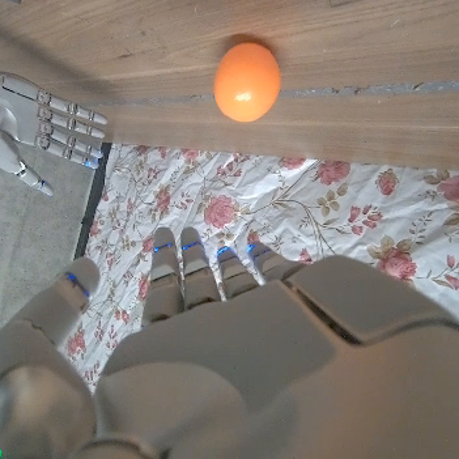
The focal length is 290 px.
Q1. Quick one: is the orange under 5 centimeters wide?
[A] No [B] Yes
A1. [A]

